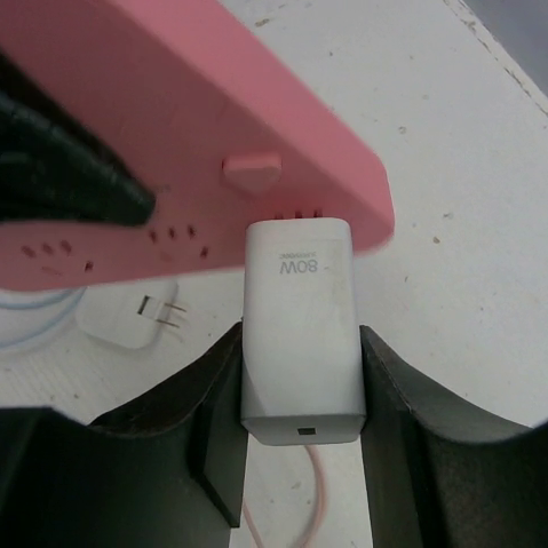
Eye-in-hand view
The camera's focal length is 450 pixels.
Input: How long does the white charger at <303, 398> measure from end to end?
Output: approximately 6.3 centimetres
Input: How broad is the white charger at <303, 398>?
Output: approximately 3.0 centimetres
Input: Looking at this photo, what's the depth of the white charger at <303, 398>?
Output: approximately 10.8 centimetres
